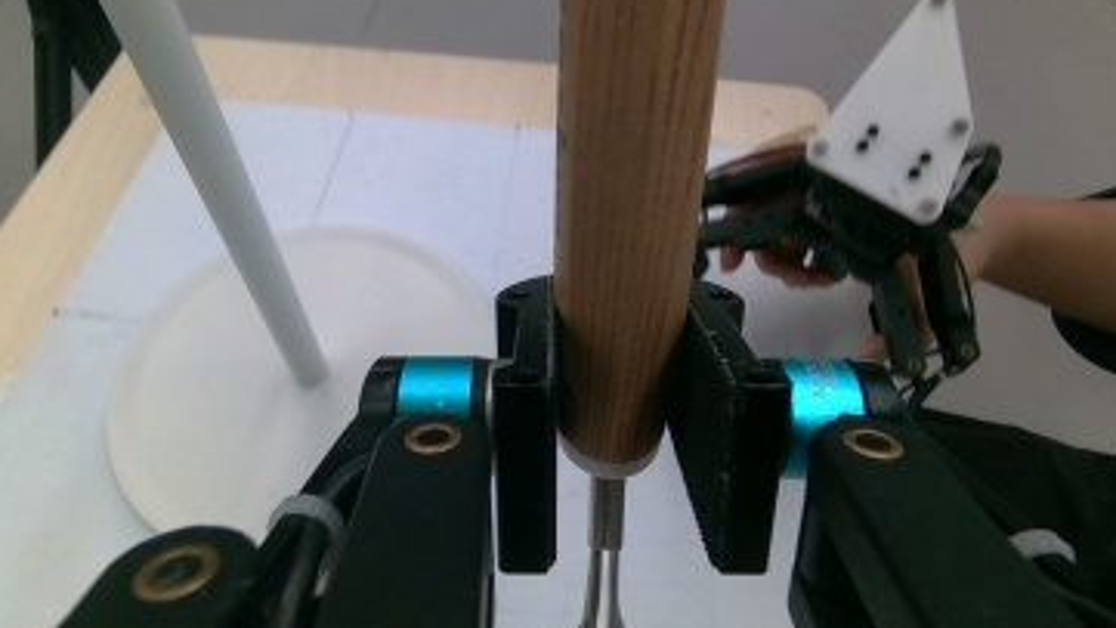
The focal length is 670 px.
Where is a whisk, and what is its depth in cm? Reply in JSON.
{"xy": [638, 196], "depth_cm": 7.8}
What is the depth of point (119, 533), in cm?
32.2
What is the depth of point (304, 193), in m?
0.45
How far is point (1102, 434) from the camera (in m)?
1.00
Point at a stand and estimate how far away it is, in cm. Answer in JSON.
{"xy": [227, 382], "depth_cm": 35.8}
